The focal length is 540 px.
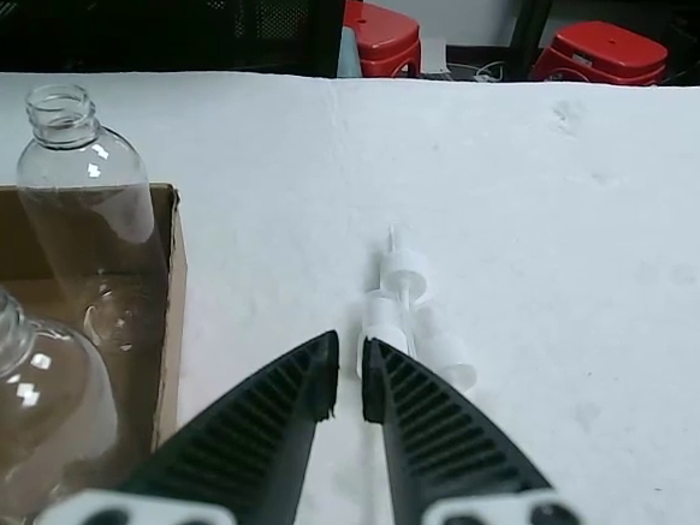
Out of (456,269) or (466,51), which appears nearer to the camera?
(456,269)

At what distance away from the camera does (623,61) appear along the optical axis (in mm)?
1498

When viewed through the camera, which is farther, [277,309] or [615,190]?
[615,190]

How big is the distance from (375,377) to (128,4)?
1.920 ft

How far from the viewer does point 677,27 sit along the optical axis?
215.8 cm

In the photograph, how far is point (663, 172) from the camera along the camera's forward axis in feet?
1.328

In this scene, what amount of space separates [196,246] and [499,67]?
2278mm

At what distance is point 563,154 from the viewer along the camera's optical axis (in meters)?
0.410

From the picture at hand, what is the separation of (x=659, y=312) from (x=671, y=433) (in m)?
0.078

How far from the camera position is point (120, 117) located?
39.2 centimetres

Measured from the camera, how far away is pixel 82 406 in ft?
0.466

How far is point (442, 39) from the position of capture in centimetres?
222.2

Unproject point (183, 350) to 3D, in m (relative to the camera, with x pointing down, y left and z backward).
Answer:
(0.041, 0.077, -0.253)

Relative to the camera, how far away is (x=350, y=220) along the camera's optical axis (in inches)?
13.06

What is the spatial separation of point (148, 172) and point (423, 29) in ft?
6.825

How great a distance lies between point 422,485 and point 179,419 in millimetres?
167

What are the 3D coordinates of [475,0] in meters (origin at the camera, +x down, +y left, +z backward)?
(-1.038, -0.498, -2.149)

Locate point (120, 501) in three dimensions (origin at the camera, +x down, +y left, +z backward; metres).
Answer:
(0.034, 0.032, -0.078)

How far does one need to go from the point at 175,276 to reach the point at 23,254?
0.088 meters

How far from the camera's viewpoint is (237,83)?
0.445 m

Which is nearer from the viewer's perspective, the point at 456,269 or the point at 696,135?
the point at 456,269

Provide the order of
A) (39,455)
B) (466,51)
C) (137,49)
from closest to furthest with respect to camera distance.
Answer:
(39,455) < (137,49) < (466,51)

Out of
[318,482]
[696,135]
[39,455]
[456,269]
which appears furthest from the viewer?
[696,135]
